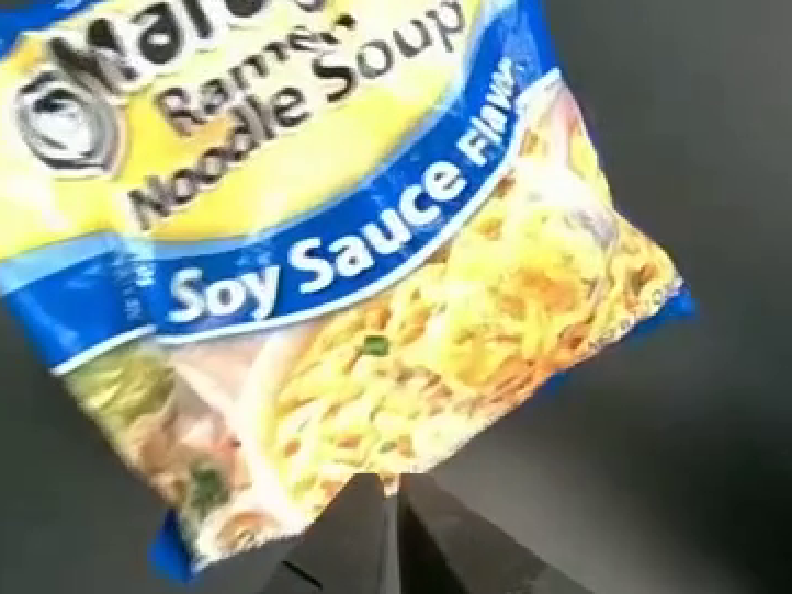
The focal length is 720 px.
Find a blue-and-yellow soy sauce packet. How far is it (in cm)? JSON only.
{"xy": [275, 261], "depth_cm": 13.3}
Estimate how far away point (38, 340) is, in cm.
13.4
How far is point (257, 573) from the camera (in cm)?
19.0
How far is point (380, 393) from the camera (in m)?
0.14
